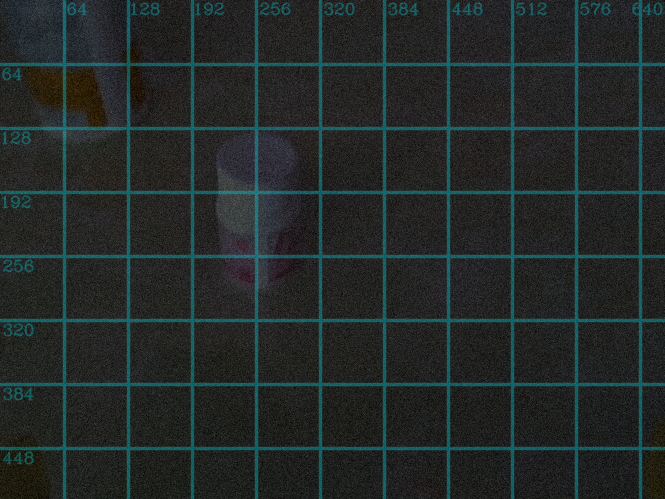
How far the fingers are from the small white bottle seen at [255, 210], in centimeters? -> 11.9 cm
